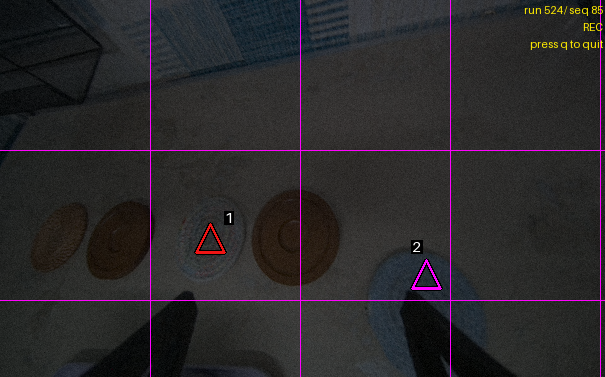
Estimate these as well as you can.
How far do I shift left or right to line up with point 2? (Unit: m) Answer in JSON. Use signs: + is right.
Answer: {"right_m": 0.133}
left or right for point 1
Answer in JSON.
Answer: {"value": "left"}
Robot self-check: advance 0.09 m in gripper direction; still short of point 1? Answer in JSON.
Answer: {"value": true}
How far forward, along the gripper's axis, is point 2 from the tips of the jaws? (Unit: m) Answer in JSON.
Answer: {"value_m": 0.094}
